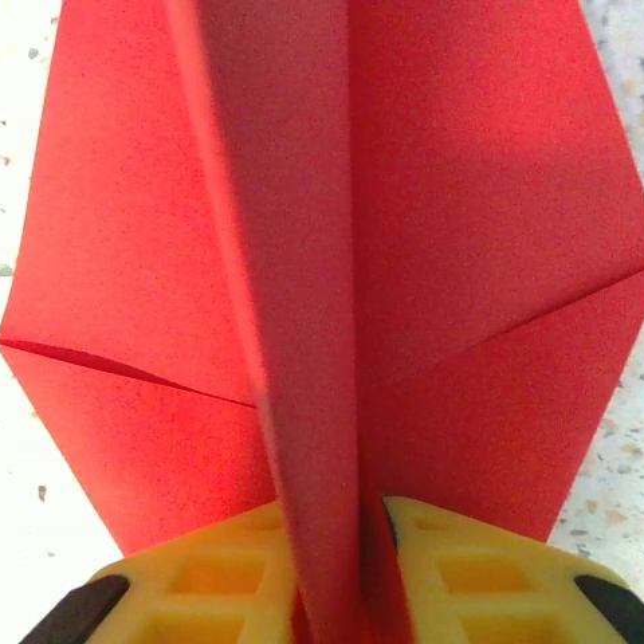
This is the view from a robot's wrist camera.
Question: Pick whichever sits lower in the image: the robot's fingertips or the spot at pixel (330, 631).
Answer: The spot at pixel (330, 631) is lower in the image.

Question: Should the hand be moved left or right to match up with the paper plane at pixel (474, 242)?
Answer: From what I can see, right.

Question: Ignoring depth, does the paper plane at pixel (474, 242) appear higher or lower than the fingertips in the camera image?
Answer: In the camera image, the paper plane at pixel (474, 242) appears higher than the fingertips.

